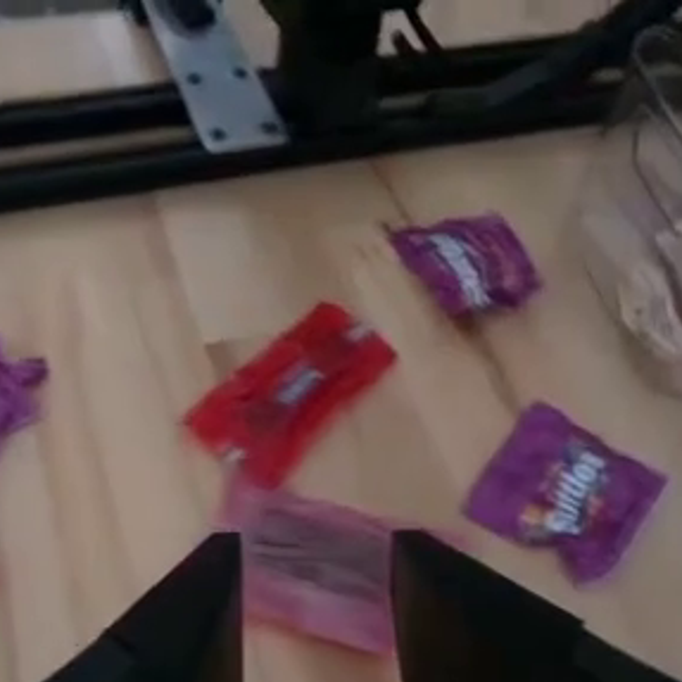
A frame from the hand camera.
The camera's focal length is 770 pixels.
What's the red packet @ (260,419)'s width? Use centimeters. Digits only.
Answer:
4.8
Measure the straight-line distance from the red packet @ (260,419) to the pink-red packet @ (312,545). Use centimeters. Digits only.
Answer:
6.7
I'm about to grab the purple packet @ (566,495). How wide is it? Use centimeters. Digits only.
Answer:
7.1
